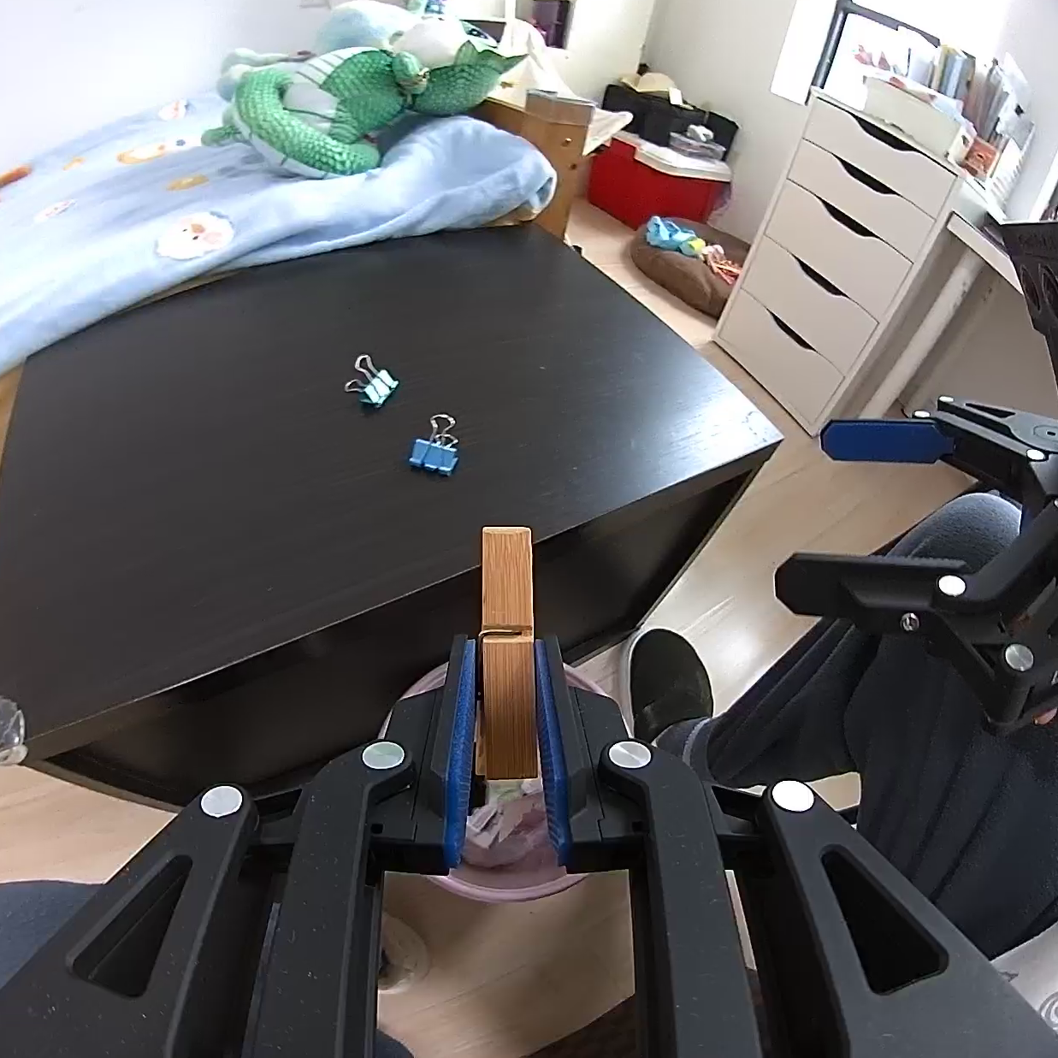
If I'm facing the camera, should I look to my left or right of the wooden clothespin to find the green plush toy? right
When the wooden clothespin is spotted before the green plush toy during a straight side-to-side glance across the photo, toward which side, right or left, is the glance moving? left
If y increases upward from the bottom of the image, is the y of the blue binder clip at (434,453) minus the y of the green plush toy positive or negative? negative
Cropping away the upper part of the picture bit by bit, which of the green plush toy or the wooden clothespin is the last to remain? the wooden clothespin
